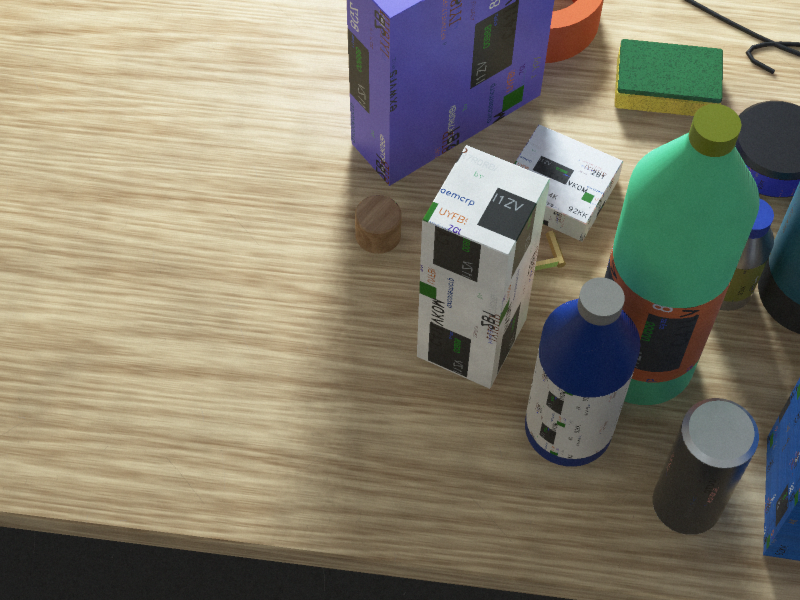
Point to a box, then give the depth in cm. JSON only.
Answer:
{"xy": [478, 264], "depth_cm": 100.1}

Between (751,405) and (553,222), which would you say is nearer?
(751,405)

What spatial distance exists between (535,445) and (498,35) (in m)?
0.337

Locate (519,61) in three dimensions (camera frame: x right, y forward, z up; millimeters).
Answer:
(103, 1228, 205)

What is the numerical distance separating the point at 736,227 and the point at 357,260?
0.372m

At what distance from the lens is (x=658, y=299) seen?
100.4cm

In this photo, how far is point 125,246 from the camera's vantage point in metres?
1.213

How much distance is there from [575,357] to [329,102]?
41.9 cm

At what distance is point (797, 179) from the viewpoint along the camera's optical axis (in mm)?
1217

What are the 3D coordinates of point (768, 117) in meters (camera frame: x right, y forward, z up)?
(0.320, 1.244, 0.159)

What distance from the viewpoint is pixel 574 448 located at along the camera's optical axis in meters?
1.085

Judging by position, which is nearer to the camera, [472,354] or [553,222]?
[472,354]

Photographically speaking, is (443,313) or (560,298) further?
(560,298)

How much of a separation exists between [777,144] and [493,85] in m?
0.249

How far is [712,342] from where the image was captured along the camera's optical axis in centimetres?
117.1

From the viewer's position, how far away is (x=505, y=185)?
3.290 ft

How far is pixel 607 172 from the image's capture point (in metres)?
1.221

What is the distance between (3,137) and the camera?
1.270 m
